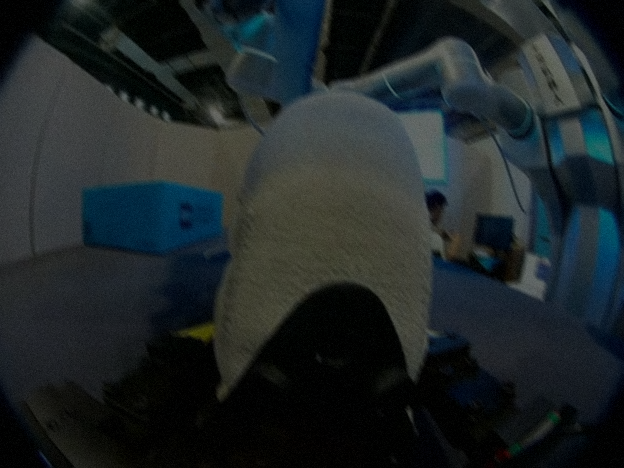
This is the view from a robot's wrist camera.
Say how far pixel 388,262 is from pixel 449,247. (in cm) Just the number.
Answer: 204.7
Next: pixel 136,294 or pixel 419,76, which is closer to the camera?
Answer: pixel 136,294
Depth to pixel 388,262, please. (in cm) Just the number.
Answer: 6.4
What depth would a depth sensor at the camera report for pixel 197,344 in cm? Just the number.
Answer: 7.4
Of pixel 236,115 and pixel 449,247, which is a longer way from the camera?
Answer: pixel 236,115
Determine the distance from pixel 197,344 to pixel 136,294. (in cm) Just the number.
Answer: 17.7
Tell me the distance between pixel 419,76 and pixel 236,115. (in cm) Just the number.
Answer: 580.1
